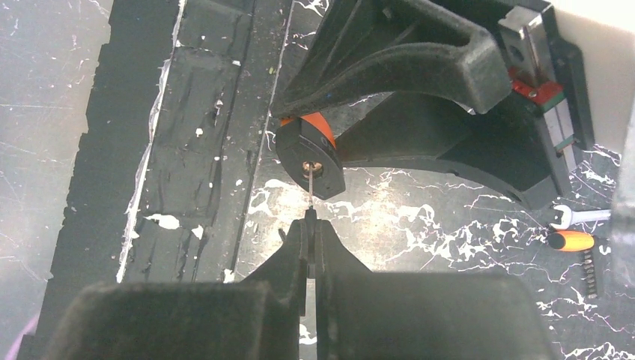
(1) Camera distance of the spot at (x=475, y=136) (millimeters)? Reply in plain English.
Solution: The estimated depth of the spot at (x=475, y=136) from the camera is 146 millimeters.
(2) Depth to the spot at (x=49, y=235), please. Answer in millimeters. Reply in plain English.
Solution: The spot at (x=49, y=235) sits 278 millimeters from the camera.
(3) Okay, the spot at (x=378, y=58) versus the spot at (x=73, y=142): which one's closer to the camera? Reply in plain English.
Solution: Of the spot at (x=378, y=58) and the spot at (x=73, y=142), the camera is closer to the spot at (x=378, y=58).
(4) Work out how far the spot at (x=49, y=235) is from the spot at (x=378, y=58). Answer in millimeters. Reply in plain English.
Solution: Straight-line distance, the spot at (x=49, y=235) to the spot at (x=378, y=58): 315 millimeters.
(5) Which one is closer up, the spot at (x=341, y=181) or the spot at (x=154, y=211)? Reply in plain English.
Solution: Of the spot at (x=154, y=211) and the spot at (x=341, y=181), the one nearer the lens is the spot at (x=341, y=181).
